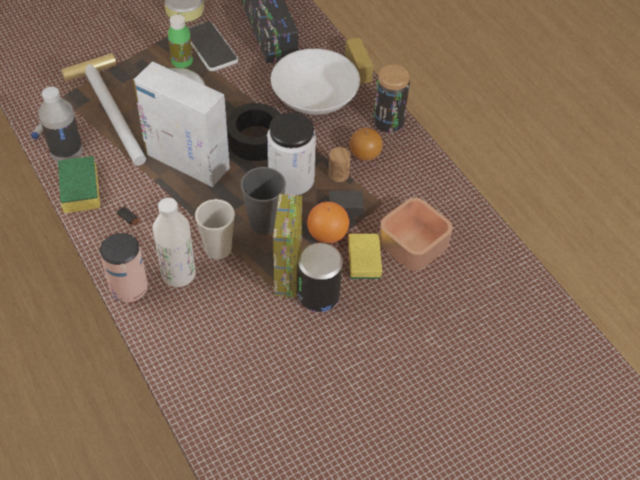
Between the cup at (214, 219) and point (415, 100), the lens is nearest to the cup at (214, 219).
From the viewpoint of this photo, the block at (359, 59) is 6.5 feet away.
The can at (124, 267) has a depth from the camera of 5.2 feet.
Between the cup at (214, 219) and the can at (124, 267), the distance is 0.7 feet.
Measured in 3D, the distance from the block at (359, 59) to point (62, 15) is 2.2 feet.
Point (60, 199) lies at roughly 5.8 feet from the camera.
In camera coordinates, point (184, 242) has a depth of 5.3 feet.
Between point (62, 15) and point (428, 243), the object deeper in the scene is point (62, 15).
